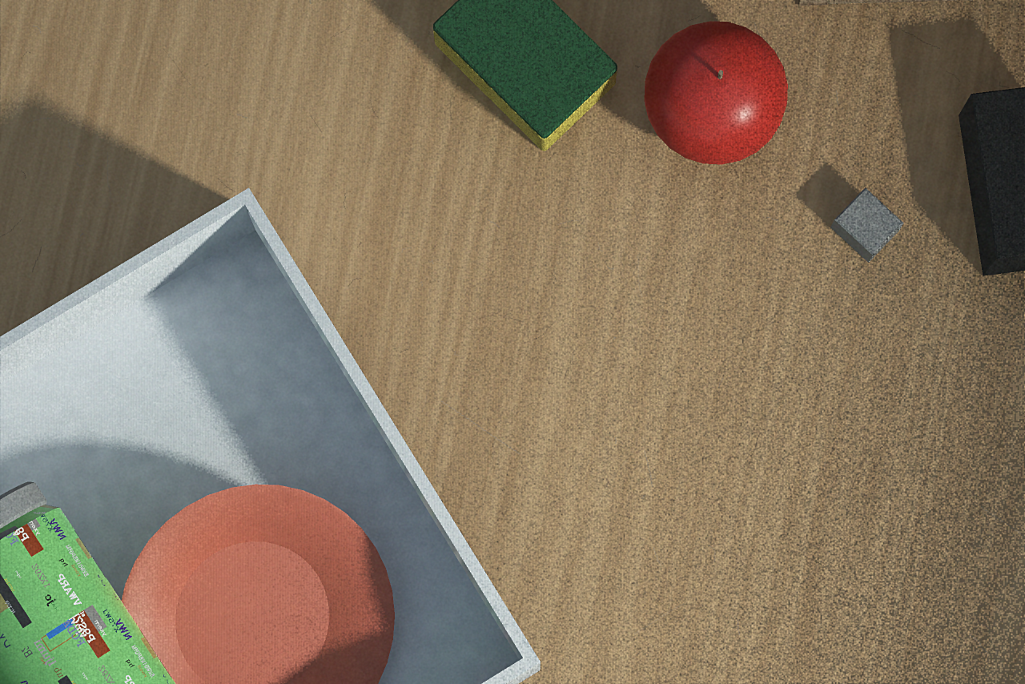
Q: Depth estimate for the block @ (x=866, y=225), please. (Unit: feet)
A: 5.9 ft
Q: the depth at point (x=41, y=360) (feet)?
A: 5.9 ft
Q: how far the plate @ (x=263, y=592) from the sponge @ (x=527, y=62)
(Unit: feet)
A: 1.1 ft
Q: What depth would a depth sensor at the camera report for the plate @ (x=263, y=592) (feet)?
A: 5.8 ft
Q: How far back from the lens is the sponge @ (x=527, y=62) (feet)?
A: 5.9 ft
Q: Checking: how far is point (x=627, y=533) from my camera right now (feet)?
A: 5.9 ft
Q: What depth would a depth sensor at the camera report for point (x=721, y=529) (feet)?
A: 5.9 ft
